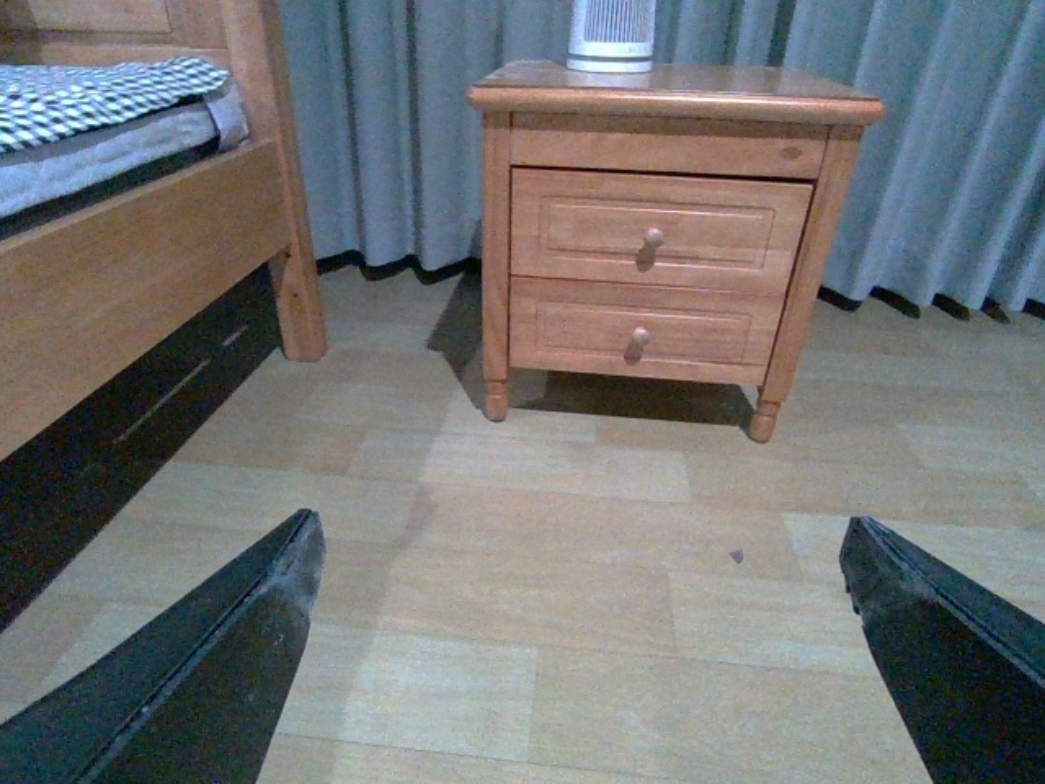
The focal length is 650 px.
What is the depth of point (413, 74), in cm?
118.3
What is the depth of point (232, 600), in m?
0.077
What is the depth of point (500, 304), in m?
0.890
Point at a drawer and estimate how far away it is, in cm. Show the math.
Position in the image: (614, 227)
Edge pixels: (512, 222), (799, 240)
Apparent size = √((799 - 512)² + (240 - 222)²) = 288 px
Real size ≈ 35.9 cm
Distance = focal length · real size / apparent size = 650 · 35.9 / 288 = 81.0 cm
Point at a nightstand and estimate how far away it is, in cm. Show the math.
Position in the image: (662, 204)
Edge pixels: (484, 232), (824, 259)
Apparent size = √((824 - 484)² + (259 - 232)²) = 341 px
Real size ≈ 43.0 cm
Distance = focal length · real size / apparent size = 650 · 43.0 / 341 = 82.0 cm
